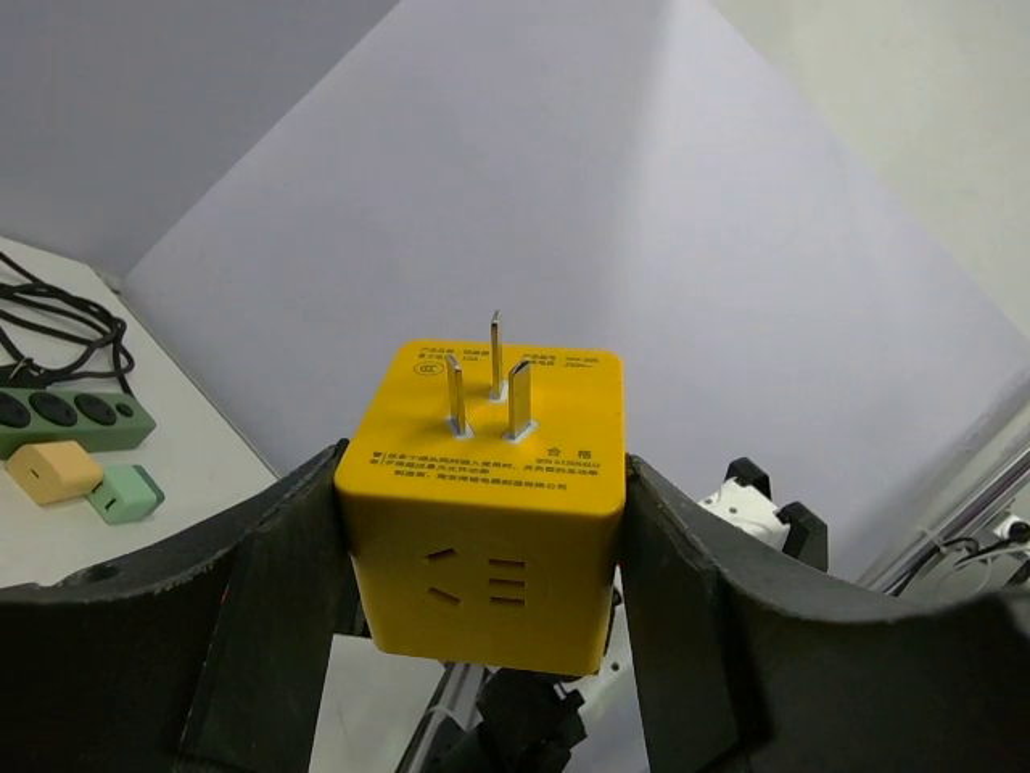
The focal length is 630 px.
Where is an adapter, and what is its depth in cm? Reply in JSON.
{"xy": [480, 482], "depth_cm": 12.8}
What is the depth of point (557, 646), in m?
0.150
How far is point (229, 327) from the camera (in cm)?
88.1
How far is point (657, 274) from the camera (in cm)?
84.9
